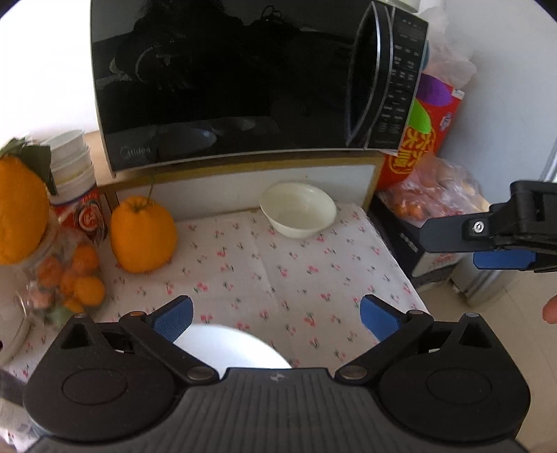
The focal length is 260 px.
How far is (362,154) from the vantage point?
45.1 cm

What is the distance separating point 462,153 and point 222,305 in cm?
74.8

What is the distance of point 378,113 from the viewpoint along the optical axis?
1.087 feet

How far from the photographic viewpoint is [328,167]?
43.4 centimetres

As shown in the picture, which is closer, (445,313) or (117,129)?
(117,129)

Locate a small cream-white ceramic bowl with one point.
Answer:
(298,214)

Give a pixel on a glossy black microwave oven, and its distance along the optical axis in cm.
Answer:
(258, 80), 26.8 cm

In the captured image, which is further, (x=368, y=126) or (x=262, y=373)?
(x=368, y=126)

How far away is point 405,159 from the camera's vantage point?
0.603m

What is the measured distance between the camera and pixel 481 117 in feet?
1.592

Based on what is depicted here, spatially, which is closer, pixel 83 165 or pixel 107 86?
pixel 107 86

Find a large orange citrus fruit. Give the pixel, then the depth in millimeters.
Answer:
(143, 234), 274 millimeters

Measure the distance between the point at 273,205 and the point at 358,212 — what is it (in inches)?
6.02

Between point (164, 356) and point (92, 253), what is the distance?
0.272m

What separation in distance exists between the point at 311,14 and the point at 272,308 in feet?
1.184

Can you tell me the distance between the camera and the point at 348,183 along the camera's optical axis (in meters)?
0.473

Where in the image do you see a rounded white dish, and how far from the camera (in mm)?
(232, 350), 221 mm

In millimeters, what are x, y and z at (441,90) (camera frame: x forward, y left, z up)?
(323, -282, 250)

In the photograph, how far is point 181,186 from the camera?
0.374 metres

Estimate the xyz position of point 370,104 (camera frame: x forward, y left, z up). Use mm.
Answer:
(320, -136, 191)

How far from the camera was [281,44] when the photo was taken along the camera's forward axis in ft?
0.797
